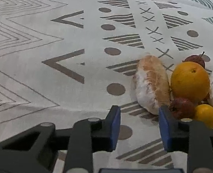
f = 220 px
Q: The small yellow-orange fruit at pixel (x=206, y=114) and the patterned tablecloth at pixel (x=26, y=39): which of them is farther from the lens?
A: The patterned tablecloth
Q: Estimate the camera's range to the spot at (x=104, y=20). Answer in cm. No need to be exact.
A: 28 cm
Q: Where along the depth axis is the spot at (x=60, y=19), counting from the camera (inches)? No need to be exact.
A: 11 in
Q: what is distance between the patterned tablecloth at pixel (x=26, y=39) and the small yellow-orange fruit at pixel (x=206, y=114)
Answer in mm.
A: 206 mm
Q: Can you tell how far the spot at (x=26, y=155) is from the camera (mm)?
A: 72 mm
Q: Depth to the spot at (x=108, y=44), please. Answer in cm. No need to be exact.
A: 25 cm
